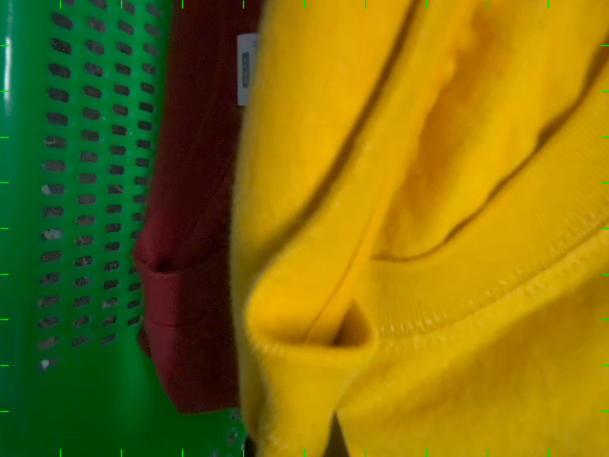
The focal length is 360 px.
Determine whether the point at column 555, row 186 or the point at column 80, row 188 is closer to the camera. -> point at column 555, row 186
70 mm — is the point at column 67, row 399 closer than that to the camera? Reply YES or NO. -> NO
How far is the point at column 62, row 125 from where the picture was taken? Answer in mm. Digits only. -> 125
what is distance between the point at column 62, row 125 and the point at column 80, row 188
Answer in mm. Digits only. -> 22
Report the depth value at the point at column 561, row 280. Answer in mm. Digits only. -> 82
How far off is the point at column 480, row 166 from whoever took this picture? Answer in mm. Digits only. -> 75
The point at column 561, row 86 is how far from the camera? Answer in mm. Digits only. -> 75
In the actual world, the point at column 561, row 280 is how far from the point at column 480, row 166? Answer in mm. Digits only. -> 32
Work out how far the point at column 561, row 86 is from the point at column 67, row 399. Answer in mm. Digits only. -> 177
